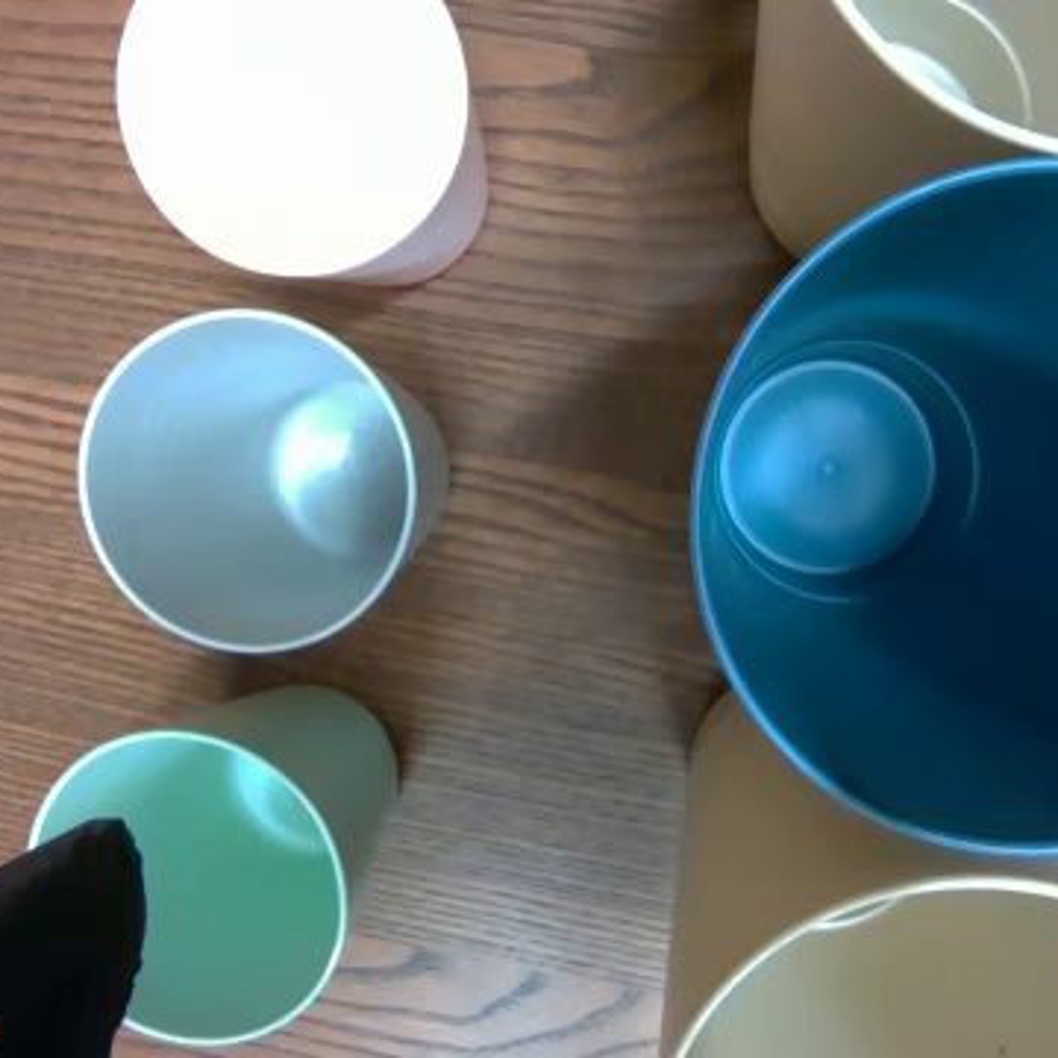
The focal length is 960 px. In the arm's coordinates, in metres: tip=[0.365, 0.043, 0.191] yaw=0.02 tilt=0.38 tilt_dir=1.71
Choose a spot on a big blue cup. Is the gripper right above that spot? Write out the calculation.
Big blue cup: pixel (1047, 489)
Spot straight below the gripper: (645, 592)
Error right in the image ≈ 0.092 m
Error up in the image ≈ 0.035 m
Image right, in the arm's axes = (cos(yaw), sin(yaw)) = (cos(0.02), sin(0.02)) = (1.000, 0.020)
Image up, in the arm's axes = (-sin(yaw), cos(yaw)) = (-0.020, 1.000)
Move = error right × image right + error up × image up = 0.092 × (1.000, 0.020) + 0.035 × (-0.020, 1.000) = (0.091, 0.037) m
Goal = tip + move = (0.365, 0.043) + (0.091, 0.037) = (0.456, 0.080) m
Length of the move = √(0.091² + 0.037²) = 0.098 m
Lined up (within 0.02 m)? 0.098 ≥ 0.02, so no
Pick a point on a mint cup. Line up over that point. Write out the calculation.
Mint cup: pixel (251, 792)
Spot straight below the gripper: (645, 592)
Error right in the image ≈ -0.125 m
Error up in the image ≈ -0.066 m
Image right, in the arm's axes = (cos(yaw), sin(yaw)) = (cos(0.02), sin(0.02)) = (1.000, 0.020)
Image up, in the arm's axes = (-sin(yaw), cos(yaw)) = (-0.020, 1.000)
Move = error right × image right + error up × image up = -0.125 × (1.000, 0.020) + (-0.066) × (-0.020, 1.000) = (-0.124, -0.069) m
Goal = tip + move = (0.365, 0.043) + (-0.124, -0.069) = (0.241, -0.026) m
Length of the move = √((-0.124)² + (-0.069)²) = 0.142 m
Already lined up (within 0.02 m)? 0.142 ≥ 0.02, so no
